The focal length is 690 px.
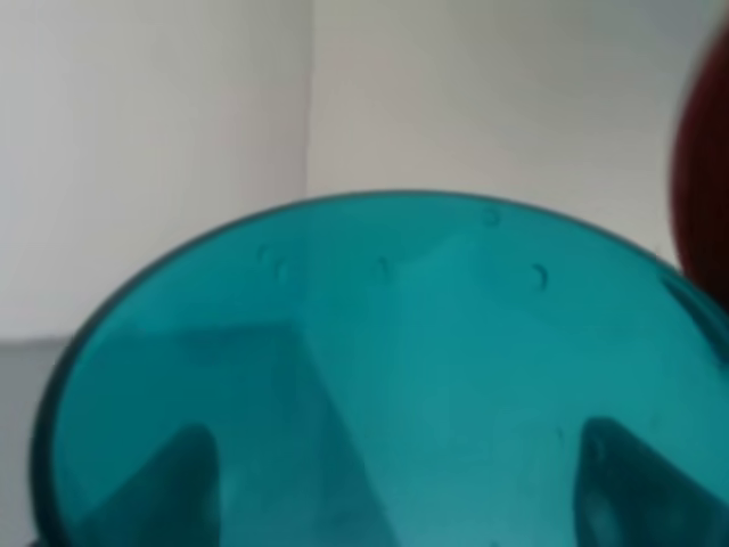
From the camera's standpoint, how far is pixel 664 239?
0.262 meters

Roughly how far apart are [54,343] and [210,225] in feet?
0.574

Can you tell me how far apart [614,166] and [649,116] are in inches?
1.01

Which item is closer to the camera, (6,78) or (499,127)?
(499,127)

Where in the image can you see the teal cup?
(387, 377)

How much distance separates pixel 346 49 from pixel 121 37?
0.171 meters

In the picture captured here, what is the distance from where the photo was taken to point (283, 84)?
2.001ft

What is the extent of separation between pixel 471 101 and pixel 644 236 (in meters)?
0.136

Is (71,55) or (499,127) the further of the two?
(71,55)

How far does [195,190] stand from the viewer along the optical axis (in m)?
0.627

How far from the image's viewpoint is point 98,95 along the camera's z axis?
53.8 cm

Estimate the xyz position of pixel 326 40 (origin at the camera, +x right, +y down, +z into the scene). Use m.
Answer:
(-0.035, -0.184, 0.540)

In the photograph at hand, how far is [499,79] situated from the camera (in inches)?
13.55

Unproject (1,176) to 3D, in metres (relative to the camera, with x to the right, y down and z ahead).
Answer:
(-0.286, -0.079, 0.541)

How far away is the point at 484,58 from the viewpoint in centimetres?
35.3

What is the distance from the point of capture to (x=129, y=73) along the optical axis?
1.773ft

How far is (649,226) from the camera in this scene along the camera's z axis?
267 millimetres
